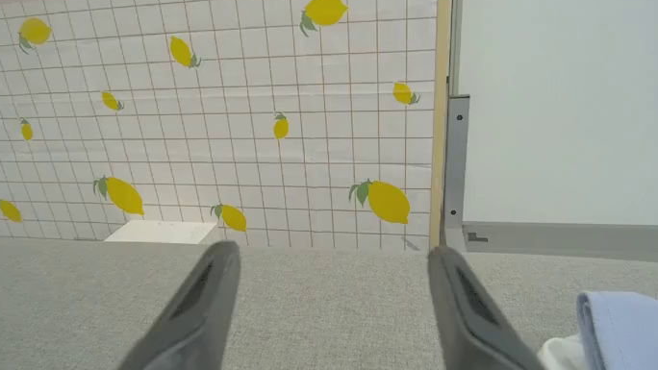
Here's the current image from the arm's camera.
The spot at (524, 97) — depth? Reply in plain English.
It's roughly 97.3 centimetres from the lens.
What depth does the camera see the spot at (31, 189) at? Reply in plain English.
Approximately 110.6 centimetres.
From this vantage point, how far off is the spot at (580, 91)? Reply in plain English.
Around 95.1 centimetres.
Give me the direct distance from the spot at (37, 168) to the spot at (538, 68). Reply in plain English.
110.8 centimetres or so.
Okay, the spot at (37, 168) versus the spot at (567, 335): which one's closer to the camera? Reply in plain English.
The nearer one is the spot at (567, 335).
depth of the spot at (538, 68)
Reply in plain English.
I'd estimate 94.8 centimetres.
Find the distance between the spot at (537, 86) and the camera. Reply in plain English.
I'd estimate 96.0 centimetres.
